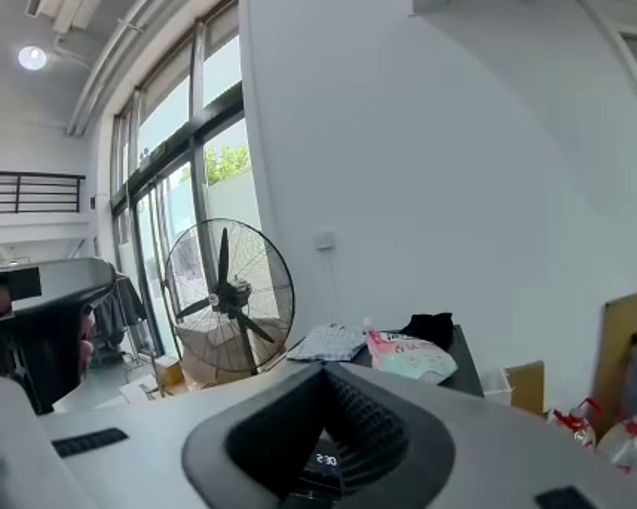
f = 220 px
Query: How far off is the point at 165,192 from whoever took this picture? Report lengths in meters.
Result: 2.629 meters
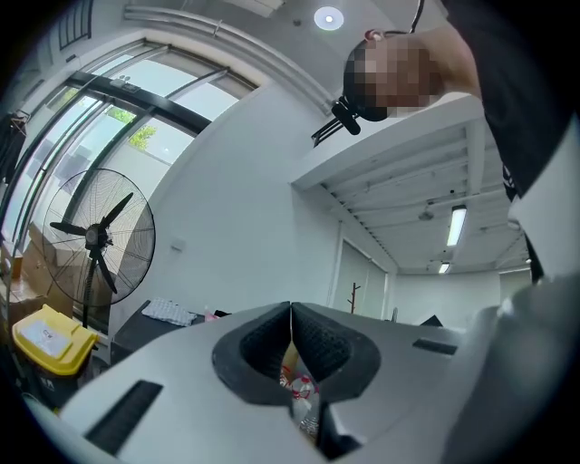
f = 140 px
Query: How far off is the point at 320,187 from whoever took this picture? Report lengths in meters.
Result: 2.300 meters
